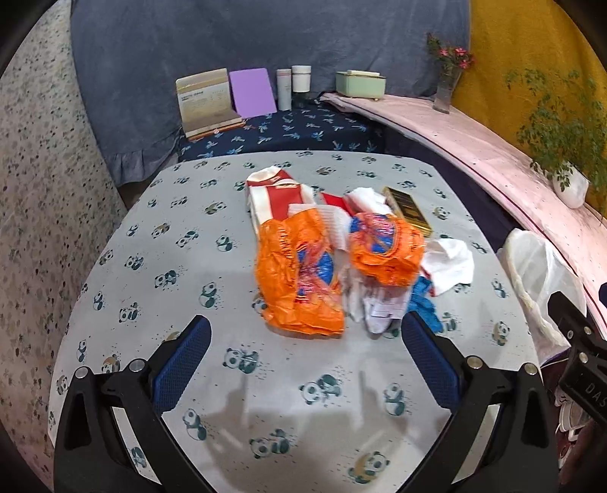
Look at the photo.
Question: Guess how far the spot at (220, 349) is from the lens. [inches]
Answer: About 8.2 in

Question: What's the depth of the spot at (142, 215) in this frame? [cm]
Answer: About 36.3 cm

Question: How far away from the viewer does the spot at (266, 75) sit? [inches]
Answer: About 30.5 in

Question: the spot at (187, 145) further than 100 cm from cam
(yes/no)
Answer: No

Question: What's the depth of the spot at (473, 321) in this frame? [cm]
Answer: About 21.7 cm

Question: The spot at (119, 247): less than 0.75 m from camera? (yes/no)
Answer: Yes

